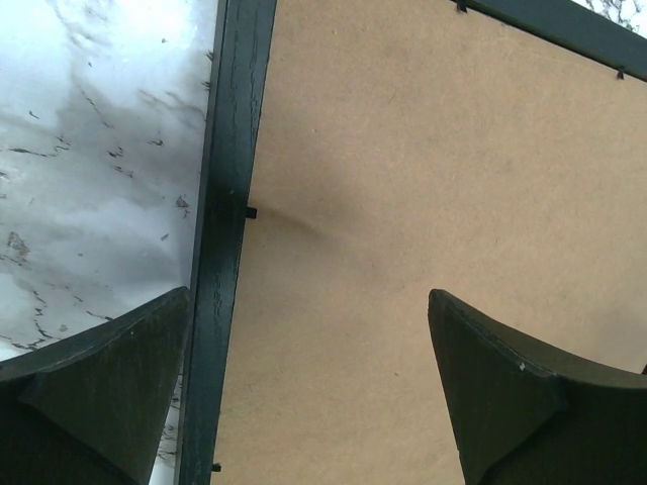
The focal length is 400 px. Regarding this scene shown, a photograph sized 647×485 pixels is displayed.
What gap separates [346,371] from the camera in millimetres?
217

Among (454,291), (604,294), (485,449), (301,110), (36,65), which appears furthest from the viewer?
(604,294)

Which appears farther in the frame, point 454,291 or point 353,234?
point 454,291

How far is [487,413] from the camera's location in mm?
95

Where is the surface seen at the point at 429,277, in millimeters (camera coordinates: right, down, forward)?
(55, 16, 213)

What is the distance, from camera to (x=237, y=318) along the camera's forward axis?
0.18 m

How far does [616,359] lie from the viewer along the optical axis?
350 mm

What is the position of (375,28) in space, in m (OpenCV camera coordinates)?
(0.019, -0.086, 0.154)

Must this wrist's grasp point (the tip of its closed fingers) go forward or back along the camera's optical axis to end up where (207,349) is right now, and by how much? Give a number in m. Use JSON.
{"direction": "forward", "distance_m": 0.021}

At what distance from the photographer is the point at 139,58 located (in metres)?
0.13

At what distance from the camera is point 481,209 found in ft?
0.69

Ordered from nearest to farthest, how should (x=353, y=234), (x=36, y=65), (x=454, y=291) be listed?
(x=36, y=65)
(x=353, y=234)
(x=454, y=291)

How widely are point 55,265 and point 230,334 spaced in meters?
0.07

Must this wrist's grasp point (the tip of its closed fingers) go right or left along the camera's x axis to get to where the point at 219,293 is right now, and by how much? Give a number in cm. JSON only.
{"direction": "left", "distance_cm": 3.7}

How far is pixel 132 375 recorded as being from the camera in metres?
0.10

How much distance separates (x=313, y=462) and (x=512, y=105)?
229mm

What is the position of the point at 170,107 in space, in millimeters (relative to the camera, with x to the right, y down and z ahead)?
(-54, -48, 136)

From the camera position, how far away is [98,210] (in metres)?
0.14

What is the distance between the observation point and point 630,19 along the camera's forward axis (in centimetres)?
20.7

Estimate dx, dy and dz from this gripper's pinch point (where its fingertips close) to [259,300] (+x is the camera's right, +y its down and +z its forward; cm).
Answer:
(-2.4, 0.5, 3.0)

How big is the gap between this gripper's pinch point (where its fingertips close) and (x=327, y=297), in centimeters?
4.5

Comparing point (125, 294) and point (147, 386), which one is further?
point (125, 294)

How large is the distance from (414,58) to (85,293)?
162 mm

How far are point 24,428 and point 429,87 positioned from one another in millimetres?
176

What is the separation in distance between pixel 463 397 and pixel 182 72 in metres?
0.14

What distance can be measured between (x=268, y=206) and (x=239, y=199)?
0.63 inches
